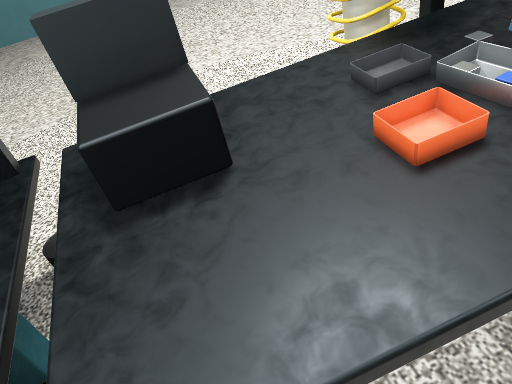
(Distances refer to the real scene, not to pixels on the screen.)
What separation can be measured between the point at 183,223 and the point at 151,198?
0.126m

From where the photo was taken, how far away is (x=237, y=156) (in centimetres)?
89.0

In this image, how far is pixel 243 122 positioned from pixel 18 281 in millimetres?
774

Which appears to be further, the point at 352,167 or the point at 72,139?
the point at 72,139

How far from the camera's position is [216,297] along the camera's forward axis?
610 mm

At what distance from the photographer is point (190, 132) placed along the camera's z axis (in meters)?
0.779

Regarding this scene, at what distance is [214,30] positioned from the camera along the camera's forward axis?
4.337 meters

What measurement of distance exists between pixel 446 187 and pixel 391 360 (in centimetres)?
32.9

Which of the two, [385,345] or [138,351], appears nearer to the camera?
[385,345]

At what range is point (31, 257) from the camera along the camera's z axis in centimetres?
208.5

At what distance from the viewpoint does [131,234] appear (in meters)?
0.766

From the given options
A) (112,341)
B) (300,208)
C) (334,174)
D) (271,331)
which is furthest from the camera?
(334,174)

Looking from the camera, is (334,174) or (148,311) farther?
(334,174)

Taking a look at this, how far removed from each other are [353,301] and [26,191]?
1309 mm

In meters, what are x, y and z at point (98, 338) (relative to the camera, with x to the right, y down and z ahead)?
(-0.239, 0.222, 0.600)

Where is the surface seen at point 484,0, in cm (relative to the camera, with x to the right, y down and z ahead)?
(72.5, -60.8, 125.6)

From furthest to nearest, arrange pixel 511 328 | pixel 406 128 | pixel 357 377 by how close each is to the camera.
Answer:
pixel 511 328, pixel 406 128, pixel 357 377

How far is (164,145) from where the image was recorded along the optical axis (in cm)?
77.6

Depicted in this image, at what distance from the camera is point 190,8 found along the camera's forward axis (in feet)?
17.310

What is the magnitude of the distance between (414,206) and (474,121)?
20.9cm

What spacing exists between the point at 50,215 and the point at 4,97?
8.422 ft

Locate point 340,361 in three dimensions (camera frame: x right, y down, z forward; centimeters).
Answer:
(10.6, 21.2, 49.6)

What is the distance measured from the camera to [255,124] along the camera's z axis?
979mm
